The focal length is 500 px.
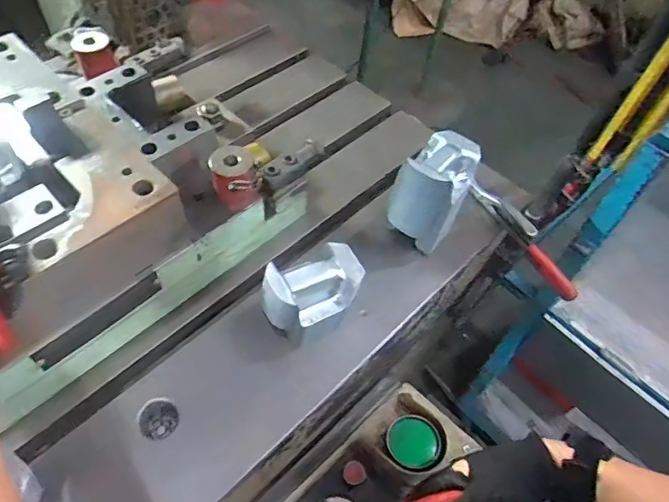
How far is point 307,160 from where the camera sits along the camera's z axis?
0.673m

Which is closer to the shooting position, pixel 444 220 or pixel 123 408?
pixel 123 408

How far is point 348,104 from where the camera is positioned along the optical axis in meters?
0.892

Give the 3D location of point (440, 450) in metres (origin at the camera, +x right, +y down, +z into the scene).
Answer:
(0.138, 0.260, 0.663)

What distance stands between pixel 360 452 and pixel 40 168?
519 mm

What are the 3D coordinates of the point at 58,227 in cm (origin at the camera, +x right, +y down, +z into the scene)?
(-26.3, -2.2, 47.0)

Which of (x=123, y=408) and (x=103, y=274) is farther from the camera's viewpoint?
(x=123, y=408)

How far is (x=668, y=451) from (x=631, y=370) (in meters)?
0.160

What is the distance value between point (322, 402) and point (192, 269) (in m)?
0.229

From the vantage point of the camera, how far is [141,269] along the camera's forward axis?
539mm

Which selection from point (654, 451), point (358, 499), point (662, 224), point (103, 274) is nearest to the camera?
point (103, 274)

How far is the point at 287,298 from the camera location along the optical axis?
56.4cm

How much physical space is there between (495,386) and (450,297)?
0.818m

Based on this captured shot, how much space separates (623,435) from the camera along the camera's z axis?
1.034 m

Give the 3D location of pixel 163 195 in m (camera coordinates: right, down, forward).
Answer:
(-0.173, -0.056, 0.503)

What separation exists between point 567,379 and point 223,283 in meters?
0.785

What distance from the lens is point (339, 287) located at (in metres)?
0.599

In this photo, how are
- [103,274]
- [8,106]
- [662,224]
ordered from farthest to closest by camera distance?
1. [662,224]
2. [8,106]
3. [103,274]

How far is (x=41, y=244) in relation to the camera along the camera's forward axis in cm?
45.9

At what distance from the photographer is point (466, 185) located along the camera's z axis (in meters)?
0.695

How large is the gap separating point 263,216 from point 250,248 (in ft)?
0.178

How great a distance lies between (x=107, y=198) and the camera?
0.492 meters
